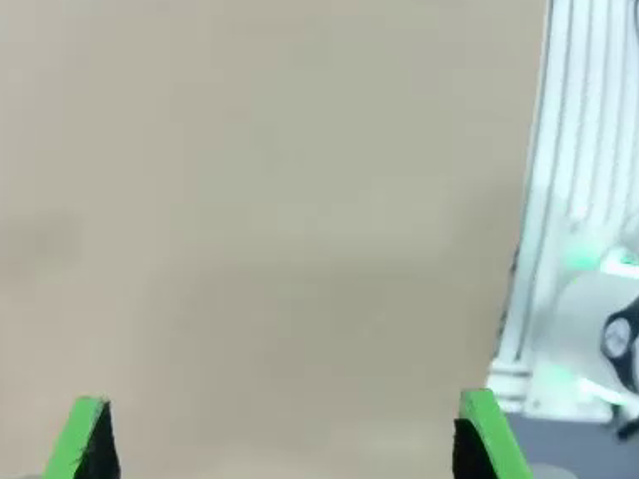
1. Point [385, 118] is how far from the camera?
19.2 inches.
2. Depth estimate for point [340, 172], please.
19.0 inches.
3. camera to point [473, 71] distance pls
19.6 inches.
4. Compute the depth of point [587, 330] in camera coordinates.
24.6 inches.
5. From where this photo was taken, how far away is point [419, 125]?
19.4 inches.
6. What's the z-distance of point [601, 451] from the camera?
60.8 inches.
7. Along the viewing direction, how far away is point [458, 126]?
19.6 inches.
